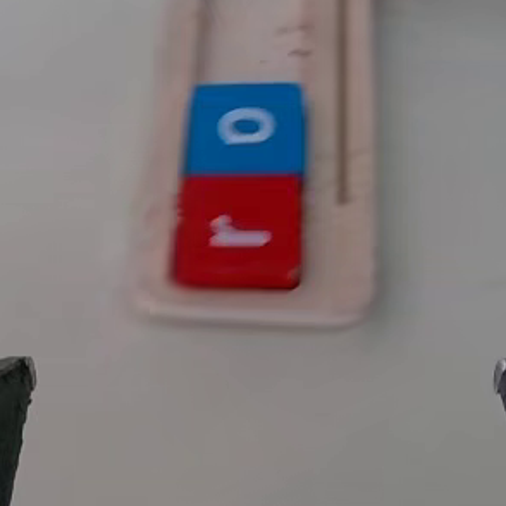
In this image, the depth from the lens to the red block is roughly 17.1 cm.
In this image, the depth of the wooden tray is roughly 20.8 cm.
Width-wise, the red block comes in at 3.1 cm.
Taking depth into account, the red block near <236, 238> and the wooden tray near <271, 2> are 8.7 cm apart.
